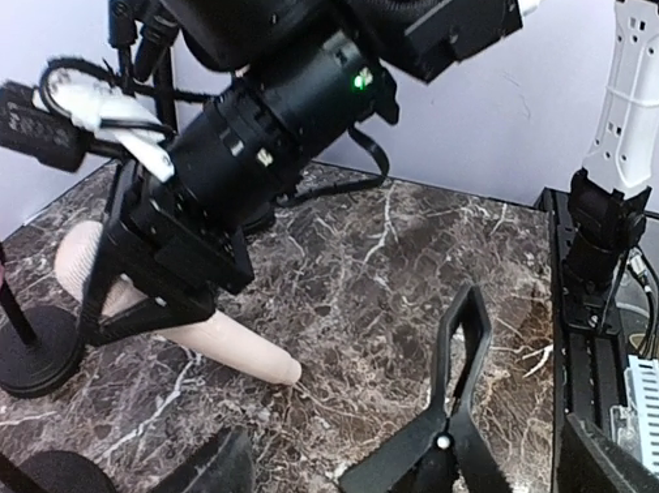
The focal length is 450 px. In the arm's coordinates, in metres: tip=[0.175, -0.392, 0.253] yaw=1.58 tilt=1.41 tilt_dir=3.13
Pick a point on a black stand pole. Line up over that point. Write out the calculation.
Black stand pole: at (58, 489)
Going straight down, the gripper lands at: (396, 489)
Offset right in the picture: about -0.234 m
Offset up in the picture: about 0.027 m
Picture right, in the arm's axes = (cos(yaw), sin(yaw)) = (cos(1.58), sin(1.58)) = (-0.009, 1.000)
Picture up, in the arm's axes = (-sin(yaw), cos(yaw)) = (-1.000, -0.009)
Move = offset right * picture right + offset up * picture up = -0.234 * (-0.009, 1.000) + 0.027 * (-1.000, -0.009) = (-0.025, -0.234) m
New position = tip + move = (0.175, -0.392) + (-0.025, -0.234) = (0.150, -0.626) m
Distance to move = sqrt((-0.025)^2 + (-0.234)^2) = 0.235 m
Lined up already (within 0.02 m)? 0.235 >= 0.02, so no
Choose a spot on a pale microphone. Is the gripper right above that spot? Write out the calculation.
Pale microphone: at (219, 337)
Going straight down, the gripper lands at: (396, 489)
Offset right in the picture: about -0.110 m
Offset up in the picture: about 0.144 m
Picture right, in the arm's axes = (cos(yaw), sin(yaw)) = (cos(1.58), sin(1.58)) = (-0.009, 1.000)
Picture up, in the arm's axes = (-sin(yaw), cos(yaw)) = (-1.000, -0.009)
Move = offset right * picture right + offset up * picture up = -0.110 * (-0.009, 1.000) + 0.144 * (-1.000, -0.009) = (-0.143, -0.111) m
New position = tip + move = (0.175, -0.392) + (-0.143, -0.111) = (0.032, -0.503) m
Distance to move = sqrt((-0.143)^2 + (-0.111)^2) = 0.181 m
Lined up (within 0.02 m)? 0.181 >= 0.02, so no
